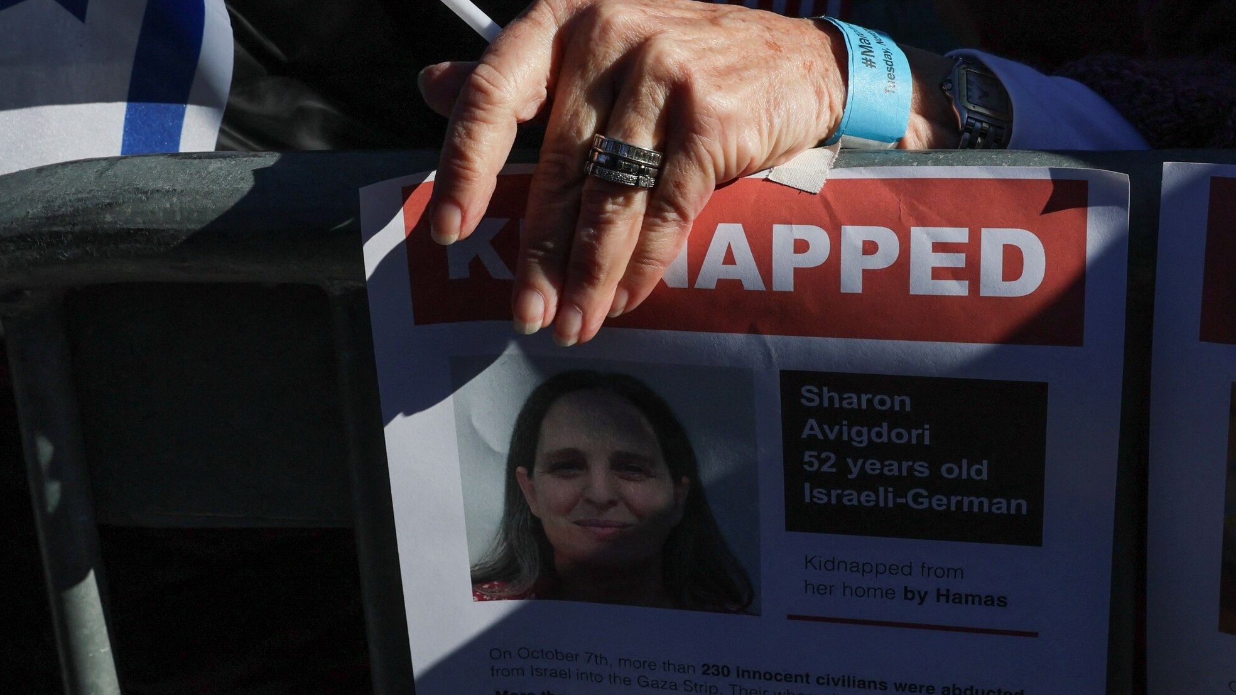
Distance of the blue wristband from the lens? 622mm
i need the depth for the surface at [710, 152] 564mm
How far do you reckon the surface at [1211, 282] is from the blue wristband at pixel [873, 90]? 131mm
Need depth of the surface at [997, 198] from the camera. 537mm
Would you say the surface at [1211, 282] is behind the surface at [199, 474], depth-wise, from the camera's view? no
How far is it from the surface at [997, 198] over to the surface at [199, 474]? 254mm
